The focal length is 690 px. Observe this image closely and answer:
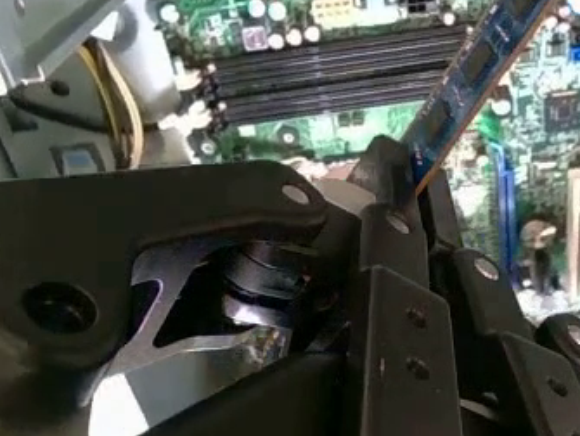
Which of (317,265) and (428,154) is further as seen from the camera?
(428,154)

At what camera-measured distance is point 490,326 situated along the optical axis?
10.3 centimetres

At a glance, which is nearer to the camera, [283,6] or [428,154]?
[428,154]

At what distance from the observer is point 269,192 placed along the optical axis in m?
0.107

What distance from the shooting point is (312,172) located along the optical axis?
372 mm

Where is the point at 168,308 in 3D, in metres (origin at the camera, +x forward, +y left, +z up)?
(0.100, 0.017, -0.013)

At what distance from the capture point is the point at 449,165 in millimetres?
369

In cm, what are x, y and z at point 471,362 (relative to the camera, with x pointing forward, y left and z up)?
(9.9, -2.7, -2.1)

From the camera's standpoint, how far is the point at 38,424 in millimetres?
71

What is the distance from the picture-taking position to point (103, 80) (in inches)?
14.12

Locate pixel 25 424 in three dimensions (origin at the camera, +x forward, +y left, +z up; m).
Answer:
(0.070, 0.026, -0.020)

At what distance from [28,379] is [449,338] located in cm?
5.0

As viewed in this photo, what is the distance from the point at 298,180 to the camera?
114mm

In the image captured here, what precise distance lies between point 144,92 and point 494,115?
0.185m

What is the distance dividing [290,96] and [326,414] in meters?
0.282

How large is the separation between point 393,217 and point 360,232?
0.037ft

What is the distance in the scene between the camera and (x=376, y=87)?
1.123ft

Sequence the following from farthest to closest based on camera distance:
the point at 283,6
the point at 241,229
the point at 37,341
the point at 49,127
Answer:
1. the point at 49,127
2. the point at 283,6
3. the point at 241,229
4. the point at 37,341

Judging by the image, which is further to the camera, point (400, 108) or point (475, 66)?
point (400, 108)

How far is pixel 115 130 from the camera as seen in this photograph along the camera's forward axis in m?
0.372

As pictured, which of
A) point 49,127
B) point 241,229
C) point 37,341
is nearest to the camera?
point 37,341

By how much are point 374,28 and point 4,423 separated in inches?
11.55

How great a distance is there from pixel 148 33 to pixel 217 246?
0.924 feet
